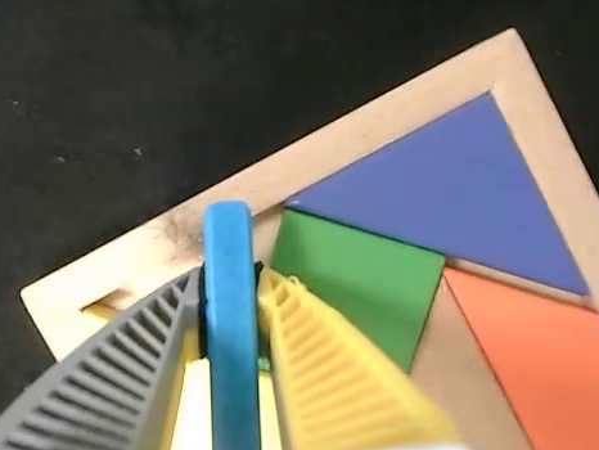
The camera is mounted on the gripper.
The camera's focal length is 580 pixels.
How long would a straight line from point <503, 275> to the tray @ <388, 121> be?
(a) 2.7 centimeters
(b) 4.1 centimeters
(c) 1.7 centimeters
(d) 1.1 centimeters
b
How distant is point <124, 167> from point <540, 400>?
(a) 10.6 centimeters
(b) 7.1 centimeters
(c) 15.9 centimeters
a
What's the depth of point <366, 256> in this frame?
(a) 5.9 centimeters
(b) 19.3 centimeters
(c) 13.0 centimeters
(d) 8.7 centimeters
c
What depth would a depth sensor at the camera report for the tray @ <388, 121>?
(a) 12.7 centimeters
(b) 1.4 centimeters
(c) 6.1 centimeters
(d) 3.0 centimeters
a
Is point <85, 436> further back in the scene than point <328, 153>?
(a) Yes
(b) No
b
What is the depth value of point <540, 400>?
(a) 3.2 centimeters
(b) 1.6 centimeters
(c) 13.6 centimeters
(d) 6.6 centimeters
c
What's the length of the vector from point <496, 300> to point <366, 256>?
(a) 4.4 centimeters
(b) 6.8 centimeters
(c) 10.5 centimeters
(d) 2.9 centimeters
d
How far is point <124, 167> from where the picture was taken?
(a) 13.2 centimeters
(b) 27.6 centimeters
a
